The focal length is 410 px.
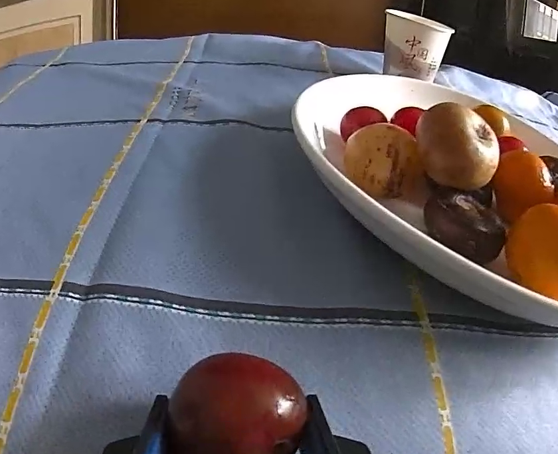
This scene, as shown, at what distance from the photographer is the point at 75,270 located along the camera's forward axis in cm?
16.5

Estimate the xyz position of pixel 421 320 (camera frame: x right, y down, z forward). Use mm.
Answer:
(62, 38, 165)

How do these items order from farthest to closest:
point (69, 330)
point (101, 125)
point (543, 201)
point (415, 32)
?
point (415, 32), point (101, 125), point (543, 201), point (69, 330)

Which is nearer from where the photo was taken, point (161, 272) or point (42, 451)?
point (42, 451)

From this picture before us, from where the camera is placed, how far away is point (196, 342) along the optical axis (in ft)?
0.474

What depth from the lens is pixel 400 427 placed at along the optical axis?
12.6 centimetres

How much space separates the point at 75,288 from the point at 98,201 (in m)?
0.062

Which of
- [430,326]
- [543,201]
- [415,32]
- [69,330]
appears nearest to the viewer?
[69,330]

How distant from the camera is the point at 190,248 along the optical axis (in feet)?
0.598

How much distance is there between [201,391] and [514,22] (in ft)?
9.830

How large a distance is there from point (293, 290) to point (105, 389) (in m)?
0.085

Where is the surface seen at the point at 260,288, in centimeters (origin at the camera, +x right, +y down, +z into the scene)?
(-0.8, 2.5, 16.9)

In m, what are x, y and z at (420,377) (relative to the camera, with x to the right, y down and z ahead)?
(0.056, 0.055, 0.143)

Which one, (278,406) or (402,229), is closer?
(278,406)

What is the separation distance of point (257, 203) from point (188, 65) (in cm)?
25.7

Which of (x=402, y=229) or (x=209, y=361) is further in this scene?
(x=402, y=229)

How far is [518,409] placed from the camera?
13.6 centimetres

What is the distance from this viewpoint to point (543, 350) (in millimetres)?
161

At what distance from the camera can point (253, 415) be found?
0.093m

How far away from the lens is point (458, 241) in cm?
17.7

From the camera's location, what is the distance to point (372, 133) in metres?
0.210

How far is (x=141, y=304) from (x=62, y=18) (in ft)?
3.839

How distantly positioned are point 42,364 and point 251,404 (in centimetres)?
8.8
